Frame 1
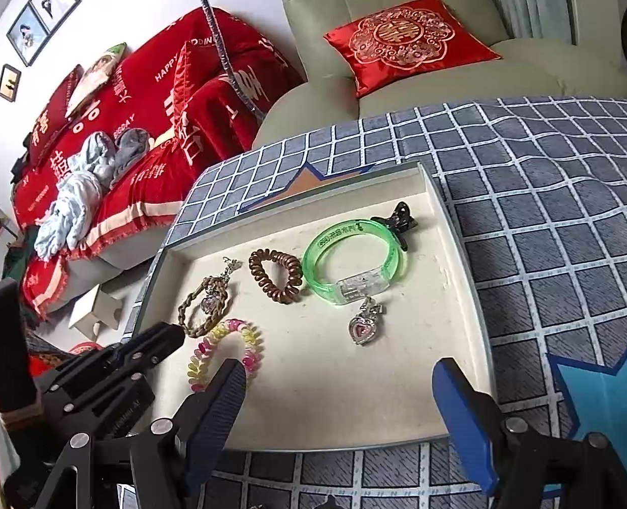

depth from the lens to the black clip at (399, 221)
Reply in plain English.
The depth of the black clip at (399, 221) is 23.3 cm.
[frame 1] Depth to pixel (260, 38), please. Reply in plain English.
The distance between the lens and pixel (260, 38) is 121.1 cm.
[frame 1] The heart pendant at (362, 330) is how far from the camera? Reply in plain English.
The picture puts the heart pendant at (362, 330) at a depth of 20.1 cm.
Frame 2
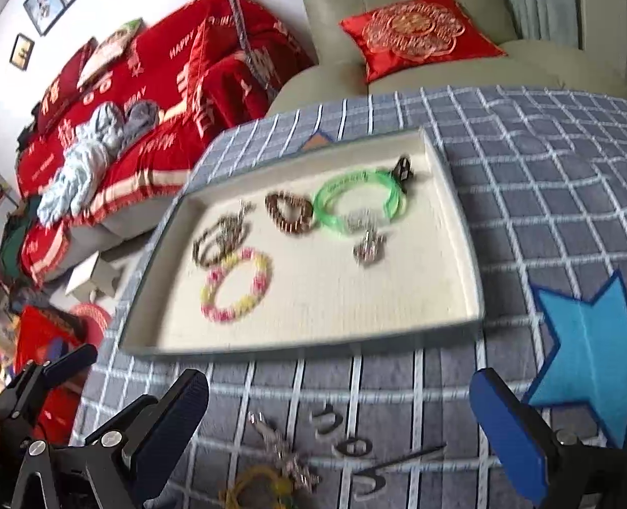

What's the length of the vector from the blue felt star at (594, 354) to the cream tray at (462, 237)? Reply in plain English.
The actual distance between the blue felt star at (594, 354) and the cream tray at (462, 237) is close to 12.0 cm.
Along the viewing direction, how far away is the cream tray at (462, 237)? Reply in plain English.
The distance from the camera to the cream tray at (462, 237) comes out to 18.5 cm.
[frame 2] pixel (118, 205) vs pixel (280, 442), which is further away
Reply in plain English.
From the camera's viewpoint, the farther of pixel (118, 205) and pixel (280, 442) is pixel (118, 205).
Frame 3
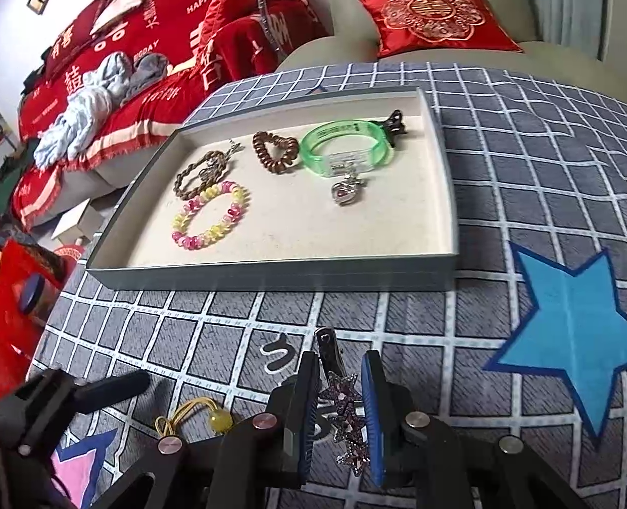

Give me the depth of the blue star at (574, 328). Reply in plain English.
The blue star at (574, 328) has a depth from the camera of 13.0 cm.
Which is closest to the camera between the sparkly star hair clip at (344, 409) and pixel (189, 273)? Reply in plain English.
Depth-wise, of the sparkly star hair clip at (344, 409) and pixel (189, 273), the nearer is the sparkly star hair clip at (344, 409).
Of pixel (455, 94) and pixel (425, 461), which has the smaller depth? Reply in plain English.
Of pixel (425, 461) and pixel (455, 94), the one nearer the lens is pixel (425, 461).
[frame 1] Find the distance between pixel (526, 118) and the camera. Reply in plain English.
From where the picture was taken, pixel (526, 118) is about 28.0 cm away.
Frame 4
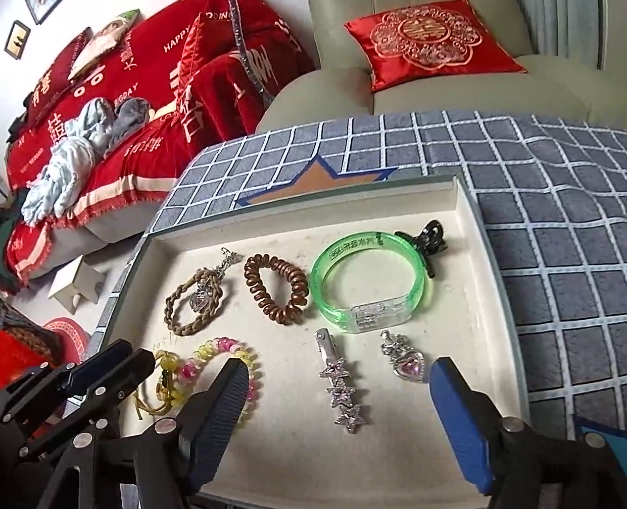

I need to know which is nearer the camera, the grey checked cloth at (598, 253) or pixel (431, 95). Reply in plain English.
The grey checked cloth at (598, 253) and pixel (431, 95) differ in depth, and the closer of them is the grey checked cloth at (598, 253).
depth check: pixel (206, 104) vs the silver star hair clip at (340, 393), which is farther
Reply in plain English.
For pixel (206, 104) versus the silver star hair clip at (340, 393), the deeper object is pixel (206, 104).
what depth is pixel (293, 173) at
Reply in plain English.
Pixel (293, 173) has a depth from the camera of 33.2 cm.
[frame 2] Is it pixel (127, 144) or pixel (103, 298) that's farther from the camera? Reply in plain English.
Checking pixel (127, 144) against pixel (103, 298), the farther from the camera turns out to be pixel (103, 298).
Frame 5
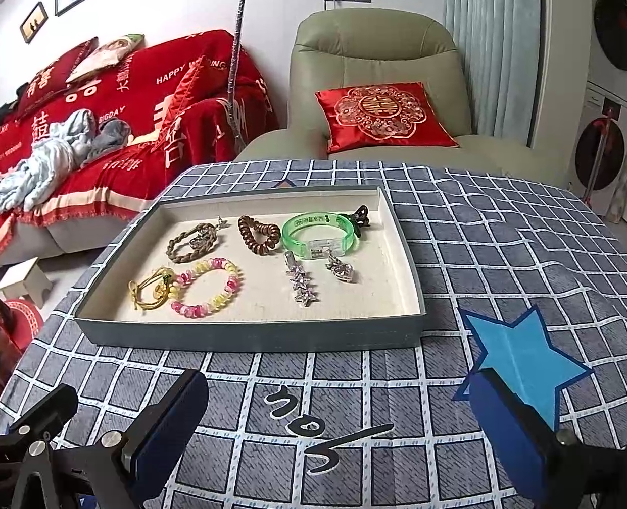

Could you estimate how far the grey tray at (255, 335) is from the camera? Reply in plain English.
Along the camera's viewing axis, the grey tray at (255, 335) is 20.7 cm out.
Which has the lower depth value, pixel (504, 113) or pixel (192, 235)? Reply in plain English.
Of pixel (504, 113) and pixel (192, 235), nearest the camera position is pixel (192, 235).
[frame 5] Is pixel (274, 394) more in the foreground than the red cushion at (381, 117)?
yes
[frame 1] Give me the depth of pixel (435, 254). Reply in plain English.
The range from the camera to pixel (435, 254) is 22.0 cm.
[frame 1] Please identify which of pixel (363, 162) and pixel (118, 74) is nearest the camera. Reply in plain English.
Of pixel (363, 162) and pixel (118, 74), the shallower in depth is pixel (363, 162).
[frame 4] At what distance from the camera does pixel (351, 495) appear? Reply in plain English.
The distance between the lens and pixel (351, 495) is 12.6 cm.
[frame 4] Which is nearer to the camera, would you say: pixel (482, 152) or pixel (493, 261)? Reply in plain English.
Comparing how far pixel (482, 152) and pixel (493, 261) are from the camera, the nearer is pixel (493, 261).
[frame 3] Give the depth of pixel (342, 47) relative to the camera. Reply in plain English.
Along the camera's viewing axis, pixel (342, 47) is 71.3 cm out.
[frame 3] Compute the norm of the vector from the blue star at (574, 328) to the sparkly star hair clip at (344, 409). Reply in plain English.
A string stretched from the blue star at (574, 328) to the sparkly star hair clip at (344, 409) would measure 14.2 cm.
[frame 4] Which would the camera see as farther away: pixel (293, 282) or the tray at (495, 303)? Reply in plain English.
From the camera's viewpoint, the farther of pixel (293, 282) and the tray at (495, 303) is pixel (293, 282).
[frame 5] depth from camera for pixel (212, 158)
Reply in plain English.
The picture puts pixel (212, 158) at a depth of 94.0 cm.
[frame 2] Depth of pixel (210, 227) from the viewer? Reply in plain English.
The estimated depth of pixel (210, 227) from the camera is 34.5 cm.
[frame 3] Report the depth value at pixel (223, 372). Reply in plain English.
The range from the camera to pixel (223, 372) is 17.3 cm.
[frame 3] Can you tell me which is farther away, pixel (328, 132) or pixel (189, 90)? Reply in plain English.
Comparing pixel (189, 90) and pixel (328, 132), the more distant object is pixel (189, 90).
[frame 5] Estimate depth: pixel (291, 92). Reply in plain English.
The distance from the camera to pixel (291, 92) comes out to 120.9 cm.
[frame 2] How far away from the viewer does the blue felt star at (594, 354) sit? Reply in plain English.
The distance from the camera to the blue felt star at (594, 354) comes out to 12.7 cm.
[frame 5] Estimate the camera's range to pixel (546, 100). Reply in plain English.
Along the camera's viewing axis, pixel (546, 100) is 87.4 cm out.
